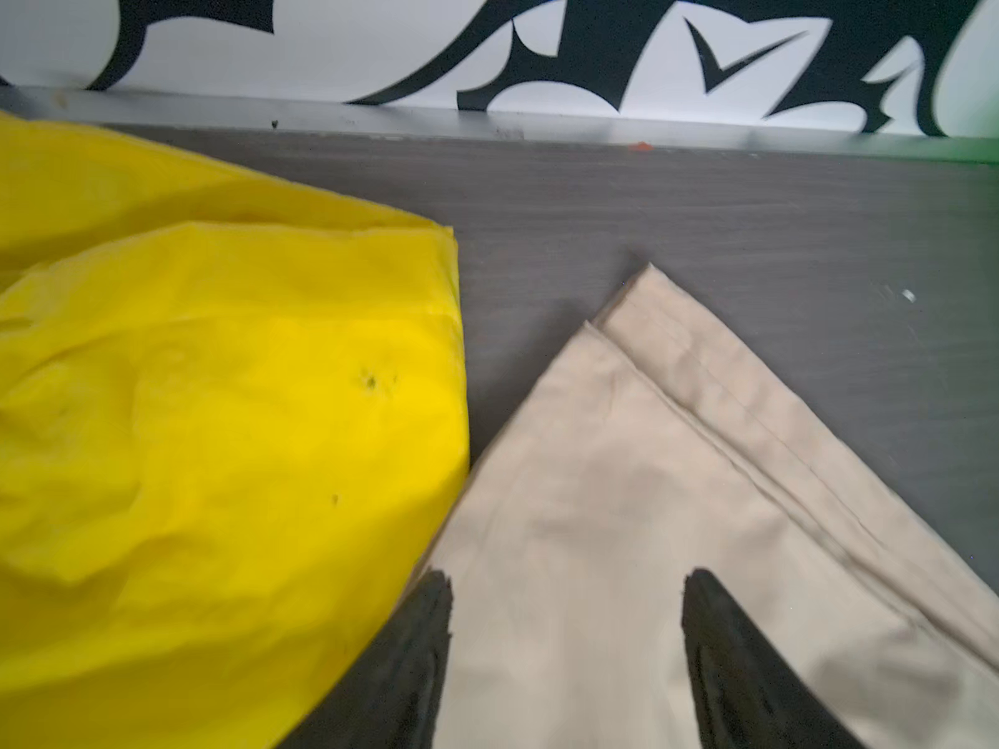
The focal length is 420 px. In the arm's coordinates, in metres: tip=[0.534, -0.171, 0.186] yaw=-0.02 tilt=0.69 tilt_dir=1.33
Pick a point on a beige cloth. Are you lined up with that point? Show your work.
Beige cloth: at (658, 466)
Going straight down, the gripper lands at: (509, 513)
Gap right in the picture ≈ 0.095 m
Gap up in the picture ≈ 0.023 m
Picture right, in the arm's axes = (cos(yaw), sin(yaw)) = (cos(-0.02), sin(-0.02)) = (1.000, -0.020)
Picture up, in the arm's axes = (-sin(yaw), cos(yaw)) = (0.020, 1.000)
Move = gap right × picture right + gap up × picture up = 0.095 × (1.000, -0.020) + 0.023 × (0.020, 1.000) = (0.095, 0.021) m
Goal = tip + move = (0.534, -0.171) + (0.095, 0.021) = (0.629, -0.150) m
Distance to move = √(0.095² + 0.021²) = 0.097 m
Lined up (within 0.02 m)? 0.097 ≥ 0.02, so no
